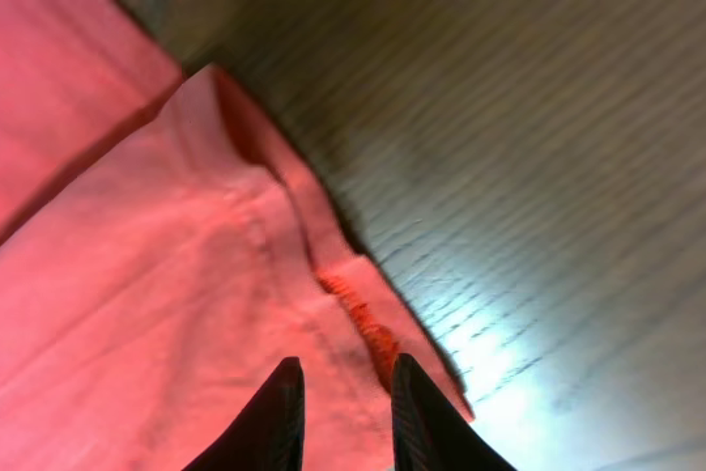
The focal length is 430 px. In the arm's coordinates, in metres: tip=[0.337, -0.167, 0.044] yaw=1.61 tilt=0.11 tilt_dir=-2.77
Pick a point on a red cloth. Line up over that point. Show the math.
Red cloth: at (118, 327)
Spot straight below the gripper: (351, 287)
Gap right in the image ≈ -0.086 m
Gap up in the image ≈ -0.020 m
Image right, in the arm's axes = (cos(yaw), sin(yaw)) = (cos(1.61), sin(1.61)) = (-0.039, 0.999)
Image up, in the arm's axes = (-sin(yaw), cos(yaw)) = (-0.999, -0.039)
Move = gap right · image right + gap up · image up = -0.086 · (-0.039, 0.999) + (-0.020) · (-0.999, -0.039) = (0.023, -0.085) m
Target = tip + move = (0.337, -0.167) + (0.023, -0.085) = (0.360, -0.252) m
Length of the move = √(0.023² + (-0.085)²) = 0.088 m
Already lined up (within 0.02 m)? 0.088 ≥ 0.02, so no
